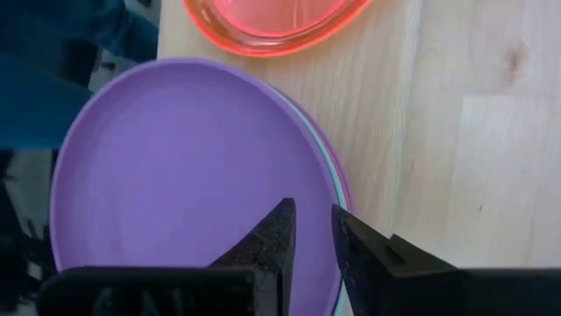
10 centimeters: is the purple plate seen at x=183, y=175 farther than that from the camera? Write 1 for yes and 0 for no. 1
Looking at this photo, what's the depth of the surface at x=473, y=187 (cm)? The surface at x=473, y=187 sits about 18.8 centimeters away.
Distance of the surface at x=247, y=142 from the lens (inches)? 6.7 inches.
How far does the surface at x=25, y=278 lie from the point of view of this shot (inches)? The depth is 14.3 inches.
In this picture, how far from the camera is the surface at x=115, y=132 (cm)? About 19.0 centimeters from the camera.
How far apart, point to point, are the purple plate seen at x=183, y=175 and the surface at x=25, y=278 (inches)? 13.7 inches
